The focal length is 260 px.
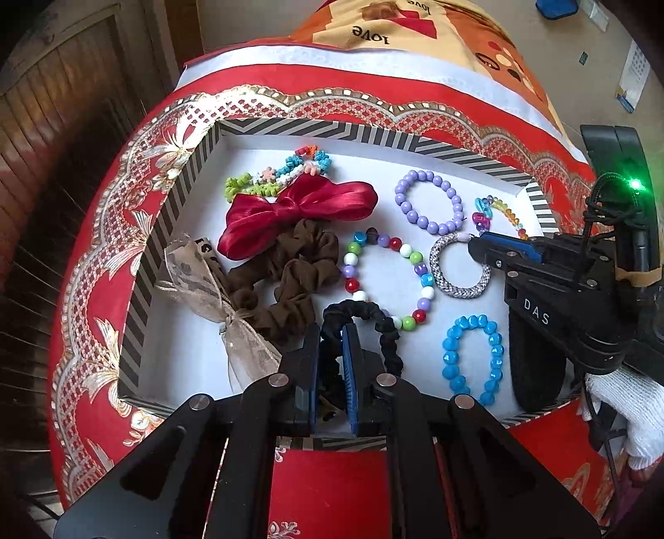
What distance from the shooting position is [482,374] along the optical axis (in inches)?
5.77

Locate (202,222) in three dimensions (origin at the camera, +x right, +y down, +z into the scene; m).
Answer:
(-0.096, -0.037, 0.176)

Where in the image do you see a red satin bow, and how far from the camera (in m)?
(291, 214), 0.159 m

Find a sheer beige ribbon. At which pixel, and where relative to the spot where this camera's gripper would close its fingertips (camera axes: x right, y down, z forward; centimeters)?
(216, 299), offset (-6.0, -2.0, -0.3)

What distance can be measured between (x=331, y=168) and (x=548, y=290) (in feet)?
0.617

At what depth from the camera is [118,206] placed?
0.601ft

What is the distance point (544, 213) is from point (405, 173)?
0.511ft

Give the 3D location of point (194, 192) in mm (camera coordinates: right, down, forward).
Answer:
(-103, -61, 171)

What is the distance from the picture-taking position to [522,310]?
0.118 meters

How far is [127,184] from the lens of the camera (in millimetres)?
193

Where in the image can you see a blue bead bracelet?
[473,359]

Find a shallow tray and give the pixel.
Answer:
(374, 139)

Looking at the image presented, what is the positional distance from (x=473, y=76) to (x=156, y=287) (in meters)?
0.417

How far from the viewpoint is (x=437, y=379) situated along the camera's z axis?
0.146 metres

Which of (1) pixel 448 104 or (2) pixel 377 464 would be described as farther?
(1) pixel 448 104

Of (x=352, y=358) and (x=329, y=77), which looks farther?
(x=329, y=77)

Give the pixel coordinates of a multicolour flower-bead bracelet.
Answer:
(282,172)

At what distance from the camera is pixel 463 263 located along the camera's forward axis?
0.183 metres

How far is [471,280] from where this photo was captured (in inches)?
6.99

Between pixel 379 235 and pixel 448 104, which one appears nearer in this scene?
pixel 379 235

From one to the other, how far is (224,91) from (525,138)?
0.392 meters

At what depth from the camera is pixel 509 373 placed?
0.480 ft

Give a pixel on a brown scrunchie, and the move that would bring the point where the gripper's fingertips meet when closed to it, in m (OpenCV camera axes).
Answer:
(291, 282), offset (-0.021, -0.028, 0.016)
